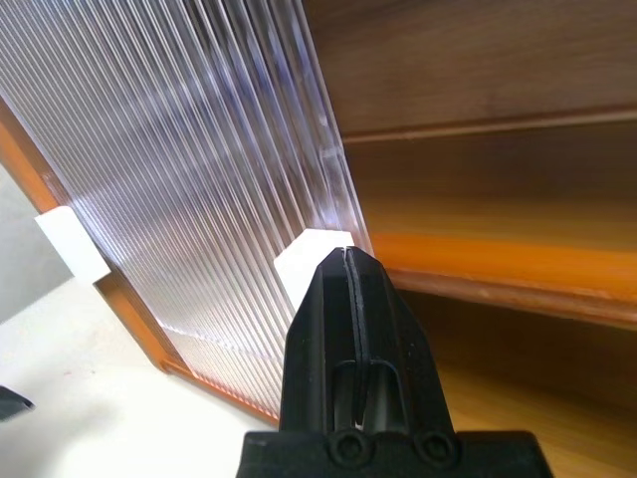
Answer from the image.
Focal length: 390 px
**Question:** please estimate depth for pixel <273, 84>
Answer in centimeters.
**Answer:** Roughly 11.0 centimeters from the viewpoint.

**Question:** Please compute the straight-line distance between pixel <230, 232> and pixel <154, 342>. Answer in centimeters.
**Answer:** 22.6 centimeters or so.

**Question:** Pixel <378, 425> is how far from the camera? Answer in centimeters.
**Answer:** It's roughly 6.9 centimeters from the lens.

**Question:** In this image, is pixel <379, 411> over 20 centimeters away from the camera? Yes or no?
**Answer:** No

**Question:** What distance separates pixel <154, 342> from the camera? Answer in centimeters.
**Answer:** 34.2 centimeters from the camera.

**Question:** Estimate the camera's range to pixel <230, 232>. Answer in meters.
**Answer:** It's about 0.165 meters away.

